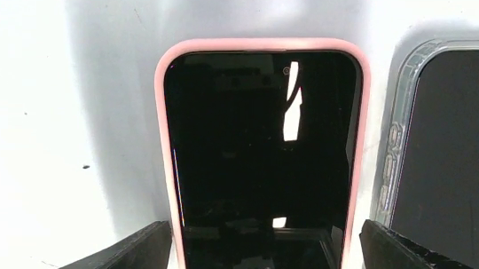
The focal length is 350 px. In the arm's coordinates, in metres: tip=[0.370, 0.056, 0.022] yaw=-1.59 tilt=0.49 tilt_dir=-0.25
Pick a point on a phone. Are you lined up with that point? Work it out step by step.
Phone: pixel (262, 123)
Where the gripper would land: (264, 227)
Gap right in the image ≈ -0.002 m
Gap up in the image ≈ 0.046 m
Image right, in the arm's axes = (cos(yaw), sin(yaw)) = (cos(-1.59), sin(-1.59)) = (-0.019, -1.000)
Image up, in the arm's axes = (-sin(yaw), cos(yaw)) = (1.000, -0.019)
Move = gap right · image right + gap up · image up = -0.002 · (-0.019, -1.000) + 0.046 · (1.000, -0.019) = (0.046, 0.001) m
Goal = tip + move = (0.370, 0.056) + (0.046, 0.001) = (0.416, 0.057) m
Length of the move = √(0.046² + 0.001²) = 0.046 m
Lined up (within 0.02 m)? 0.046 ≥ 0.02, so no
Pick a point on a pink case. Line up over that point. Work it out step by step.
Pink case: pixel (274, 43)
Where the gripper would land: (264, 227)
Gap right in the image ≈ 0.004 m
Gap up in the image ≈ 0.073 m
Image right, in the arm's axes = (cos(yaw), sin(yaw)) = (cos(-1.59), sin(-1.59)) = (-0.019, -1.000)
Image up, in the arm's axes = (-sin(yaw), cos(yaw)) = (1.000, -0.019)
Move = gap right · image right + gap up · image up = 0.004 · (-0.019, -1.000) + 0.073 · (1.000, -0.019) = (0.073, -0.005) m
Goal = tip + move = (0.370, 0.056) + (0.073, -0.005) = (0.443, 0.051) m
Length of the move = √(0.073² + (-0.005)²) = 0.073 m
Lined up to begin with (within 0.02 m)? 0.073 ≥ 0.02, so no
